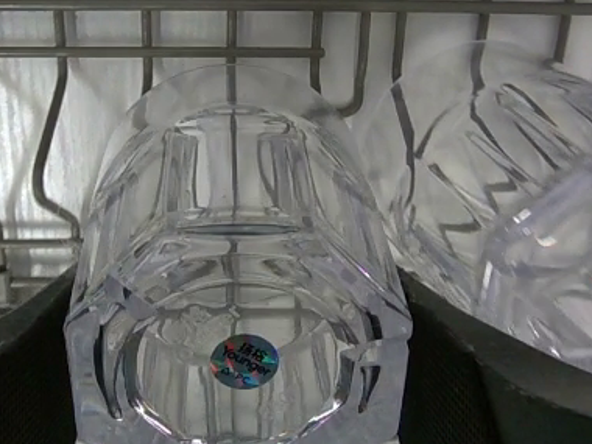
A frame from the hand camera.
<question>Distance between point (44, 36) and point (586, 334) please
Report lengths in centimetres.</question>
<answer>It's about 18.5 cm.</answer>
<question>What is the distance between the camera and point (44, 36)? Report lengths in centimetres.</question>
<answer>Estimated at 19.7 cm.</answer>
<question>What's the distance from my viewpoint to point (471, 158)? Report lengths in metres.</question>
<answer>Somewhere near 0.162 m.</answer>
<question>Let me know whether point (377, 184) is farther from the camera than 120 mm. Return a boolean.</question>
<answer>true</answer>
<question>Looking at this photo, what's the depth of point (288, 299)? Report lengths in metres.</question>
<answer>About 0.108 m.</answer>
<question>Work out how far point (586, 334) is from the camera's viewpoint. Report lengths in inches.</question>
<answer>About 6.2 in.</answer>
